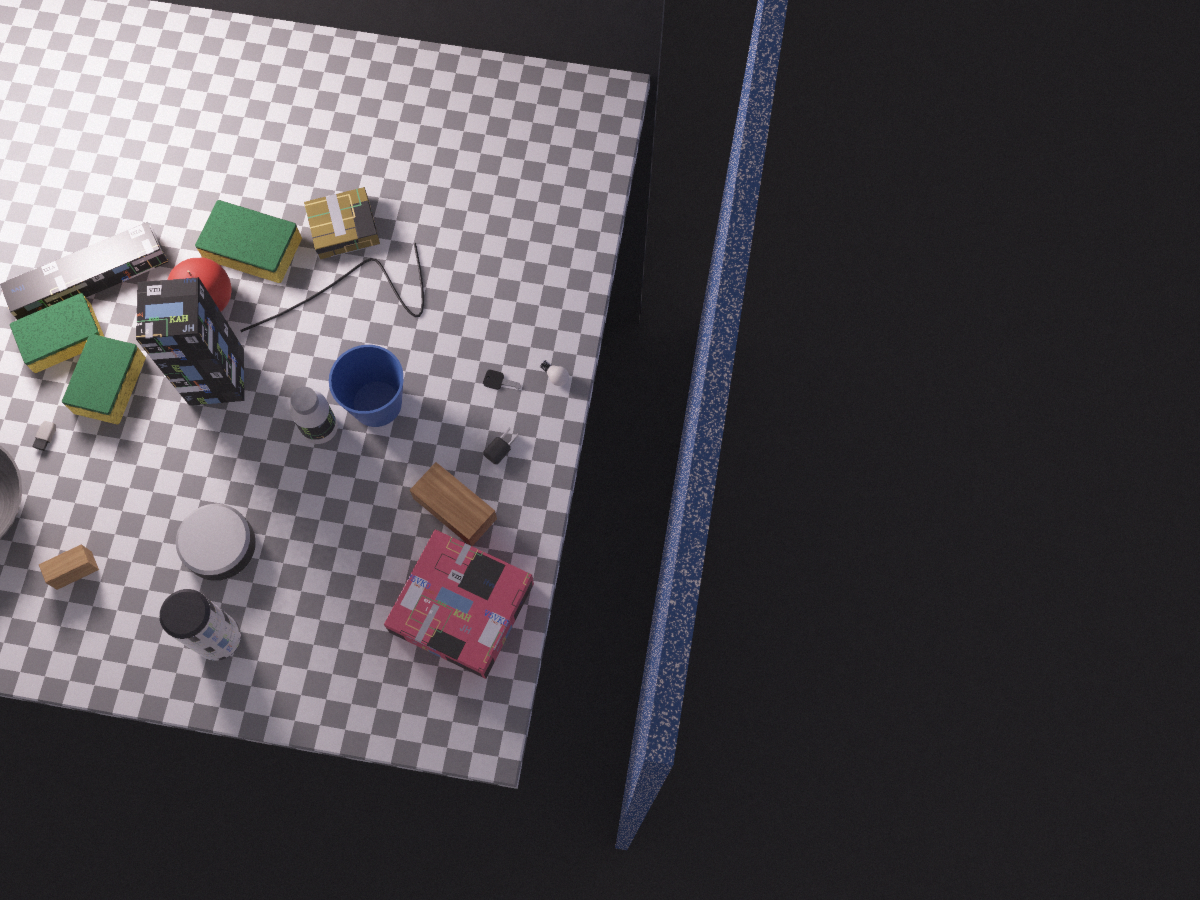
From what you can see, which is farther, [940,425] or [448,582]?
[940,425]

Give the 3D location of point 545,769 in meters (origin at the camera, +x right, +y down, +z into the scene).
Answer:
(-0.092, 0.541, 2.195)

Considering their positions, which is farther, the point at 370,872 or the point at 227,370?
the point at 370,872

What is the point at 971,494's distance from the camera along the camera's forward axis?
2361 mm

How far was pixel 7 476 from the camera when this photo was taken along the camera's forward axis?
1527mm

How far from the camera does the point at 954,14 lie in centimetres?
271.5

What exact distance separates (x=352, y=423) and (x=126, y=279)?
353 millimetres

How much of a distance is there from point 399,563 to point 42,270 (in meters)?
0.58

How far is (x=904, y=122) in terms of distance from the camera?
2.63 meters

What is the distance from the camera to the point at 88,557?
1485 millimetres

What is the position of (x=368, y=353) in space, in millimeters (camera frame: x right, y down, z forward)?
(-273, -114, 1530)

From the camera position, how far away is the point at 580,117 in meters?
1.72

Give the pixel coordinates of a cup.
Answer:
(368, 384)

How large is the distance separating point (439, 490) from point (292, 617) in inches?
8.74

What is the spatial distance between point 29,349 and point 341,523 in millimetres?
439

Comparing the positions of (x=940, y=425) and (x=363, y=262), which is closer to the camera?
(x=363, y=262)

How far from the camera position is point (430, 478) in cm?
151.0

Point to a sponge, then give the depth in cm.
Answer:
(104, 379), 154.6 cm

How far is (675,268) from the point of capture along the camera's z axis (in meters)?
2.51
